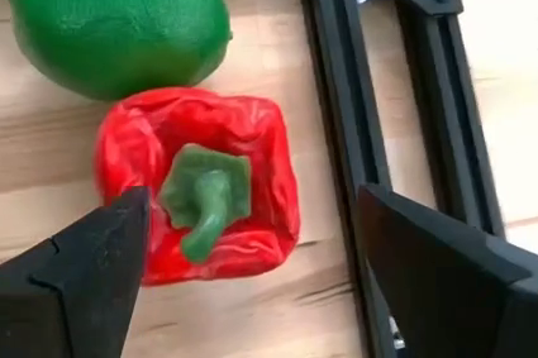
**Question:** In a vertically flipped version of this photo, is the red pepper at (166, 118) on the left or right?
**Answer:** left

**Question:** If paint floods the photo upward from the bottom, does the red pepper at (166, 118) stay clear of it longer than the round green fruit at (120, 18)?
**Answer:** no

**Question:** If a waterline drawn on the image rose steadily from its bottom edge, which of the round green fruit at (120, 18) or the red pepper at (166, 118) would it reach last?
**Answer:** the round green fruit

